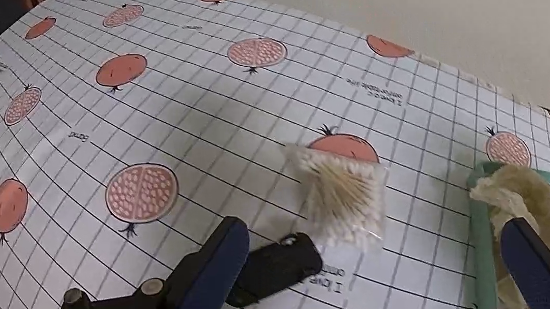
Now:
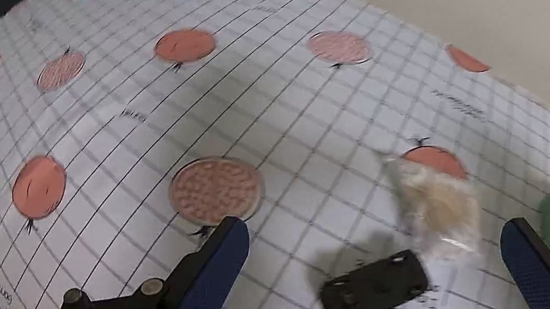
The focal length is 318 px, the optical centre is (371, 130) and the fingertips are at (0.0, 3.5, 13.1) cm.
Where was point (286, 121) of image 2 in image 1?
[202, 125]
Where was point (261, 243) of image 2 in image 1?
[175, 236]
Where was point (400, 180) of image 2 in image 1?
[297, 167]
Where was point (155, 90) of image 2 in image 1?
[96, 112]
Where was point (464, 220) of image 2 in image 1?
[361, 201]
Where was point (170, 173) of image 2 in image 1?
[105, 181]
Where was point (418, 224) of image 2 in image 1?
[311, 208]
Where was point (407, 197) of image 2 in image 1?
[304, 184]
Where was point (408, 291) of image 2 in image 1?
[301, 272]
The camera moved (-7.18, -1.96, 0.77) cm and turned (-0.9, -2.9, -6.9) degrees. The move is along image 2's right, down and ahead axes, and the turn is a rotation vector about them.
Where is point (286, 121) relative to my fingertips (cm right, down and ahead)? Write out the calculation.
Match in image 1: (202, 125)
Lens distortion: too large to triangulate
Depth by eye ≈ 27.3 cm
Right of the camera ≈ -7.5 cm
Down from the camera ≈ -0.8 cm
From the fingertips = (right, down, depth) − fingertips = (-7.5, -0.8, 27.3) − (0.0, 3.5, 13.1) = (-7.5, -4.3, 14.2) cm
Would the fingertips close on that exact spot? no
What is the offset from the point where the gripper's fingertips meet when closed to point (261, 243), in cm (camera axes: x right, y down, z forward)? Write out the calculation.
Match in image 1: (175, 236)
Lens distortion: too large to triangulate
Depth by eye ≈ 20.3 cm
Right of the camera ≈ -7.7 cm
Down from the camera ≈ 7.9 cm
From the fingertips = (right, down, depth) − fingertips = (-7.7, 7.9, 20.3) − (0.0, 3.5, 13.1) = (-7.7, 4.4, 7.2) cm
Would the fingertips close on that exact spot? no
